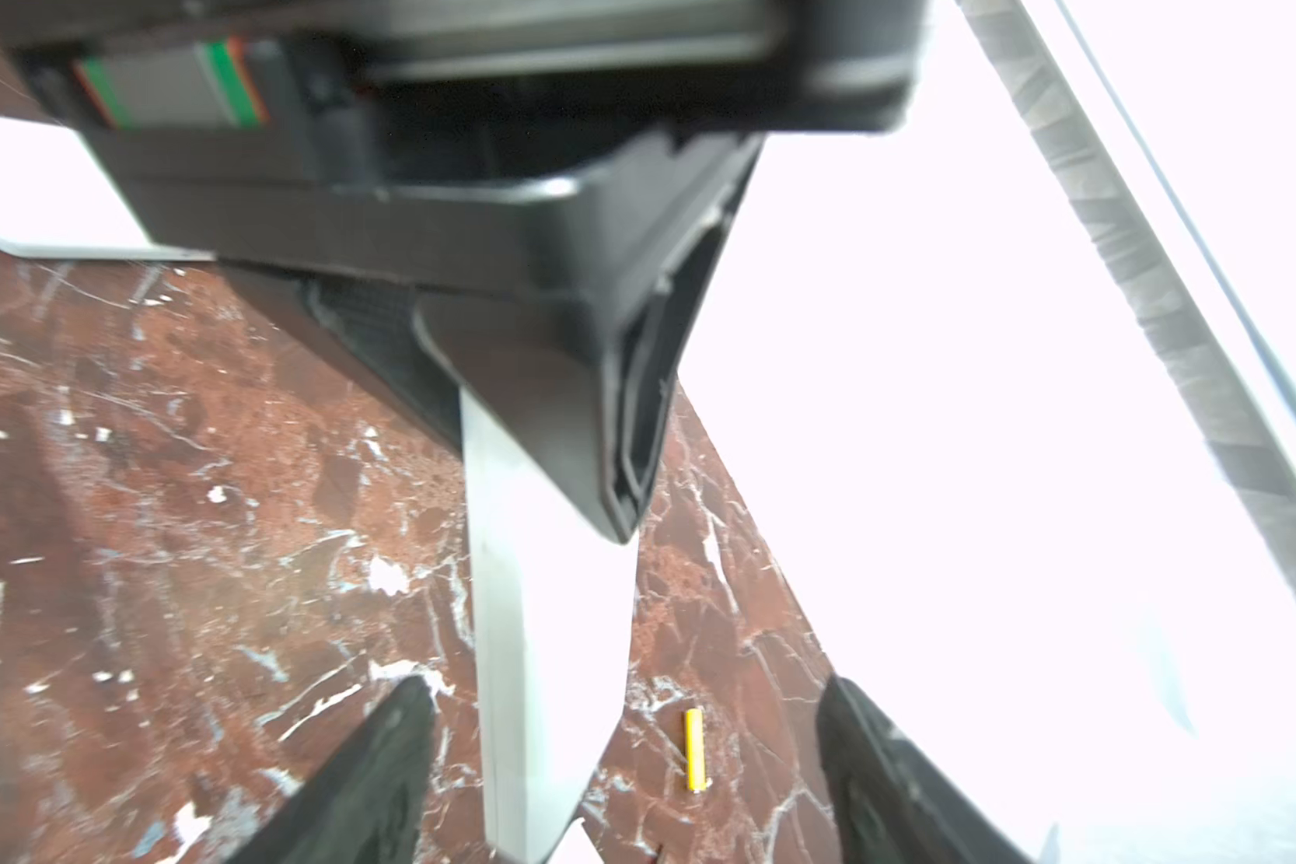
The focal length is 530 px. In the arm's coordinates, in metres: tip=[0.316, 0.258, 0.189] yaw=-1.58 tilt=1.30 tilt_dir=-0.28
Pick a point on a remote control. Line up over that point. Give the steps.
Remote control: at (546, 641)
Spot straight below the gripper: (521, 731)
Offset right in the image ~ -0.007 m (measured in the arm's xy plane; from this camera angle, the point appears right of the landing spot)
Offset up in the image ~ 0.011 m
Image right, in the arm's axes = (cos(yaw), sin(yaw)) = (cos(-1.58), sin(-1.58)) = (-0.009, -1.000)
Image up, in the arm's axes = (-sin(yaw), cos(yaw)) = (1.000, -0.009)
Move = offset right * image right + offset up * image up = -0.007 * (-0.009, -1.000) + 0.011 * (1.000, -0.009) = (0.011, 0.007) m
New position = tip + move = (0.316, 0.258) + (0.011, 0.007) = (0.327, 0.265) m
Distance to move = sqrt(0.011**2 + 0.007**2) = 0.013 m
Lined up before the move (within 0.02 m)? 0.013 < 0.02, so yes
